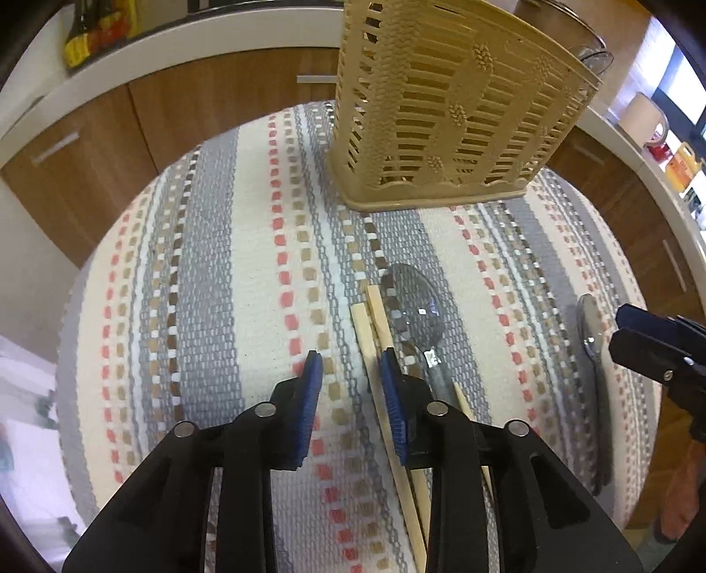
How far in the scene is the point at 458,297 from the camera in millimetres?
157

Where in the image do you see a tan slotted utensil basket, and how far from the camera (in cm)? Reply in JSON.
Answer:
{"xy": [445, 110], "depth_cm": 11.2}

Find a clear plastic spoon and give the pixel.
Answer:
(417, 308)

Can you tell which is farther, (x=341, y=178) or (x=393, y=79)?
(x=341, y=178)

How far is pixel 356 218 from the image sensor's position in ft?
0.568

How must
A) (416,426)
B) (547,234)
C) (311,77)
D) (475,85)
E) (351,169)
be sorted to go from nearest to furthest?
(416,426), (475,85), (351,169), (547,234), (311,77)

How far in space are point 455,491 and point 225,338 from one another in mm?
125

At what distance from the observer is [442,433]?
2.65 inches

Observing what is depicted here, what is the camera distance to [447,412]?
7.5 centimetres

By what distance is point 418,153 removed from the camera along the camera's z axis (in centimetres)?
14.1

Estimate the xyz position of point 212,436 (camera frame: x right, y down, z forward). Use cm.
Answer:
(-4.4, 4.5, 6.8)

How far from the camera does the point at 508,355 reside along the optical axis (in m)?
0.145

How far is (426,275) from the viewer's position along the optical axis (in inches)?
6.34

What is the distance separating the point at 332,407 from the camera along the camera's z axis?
4.86 inches

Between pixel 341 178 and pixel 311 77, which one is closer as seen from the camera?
pixel 341 178

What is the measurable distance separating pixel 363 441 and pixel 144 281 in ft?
0.526

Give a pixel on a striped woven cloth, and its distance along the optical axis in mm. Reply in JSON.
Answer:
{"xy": [247, 247], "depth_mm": 155}

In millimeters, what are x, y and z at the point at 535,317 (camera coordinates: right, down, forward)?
(127, 17, 159)

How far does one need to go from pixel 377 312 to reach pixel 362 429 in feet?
0.202

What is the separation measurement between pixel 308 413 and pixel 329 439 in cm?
4.2
